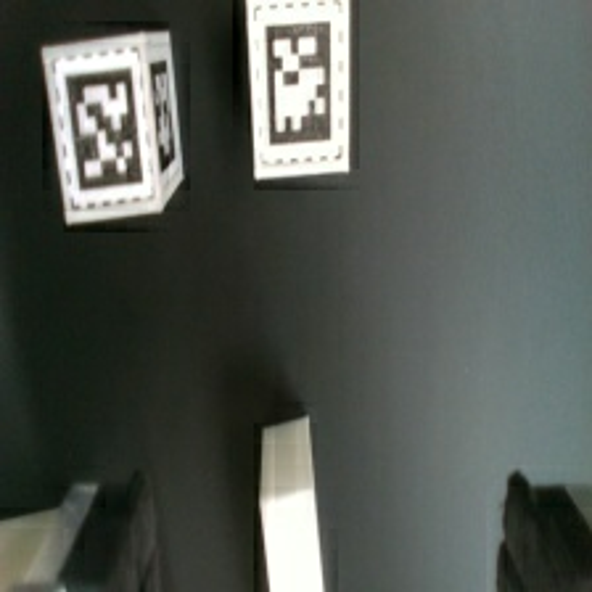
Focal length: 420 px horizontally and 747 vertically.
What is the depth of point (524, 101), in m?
0.164
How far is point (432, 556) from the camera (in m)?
0.202
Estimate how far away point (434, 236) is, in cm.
17.2
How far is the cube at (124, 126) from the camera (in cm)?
13.5
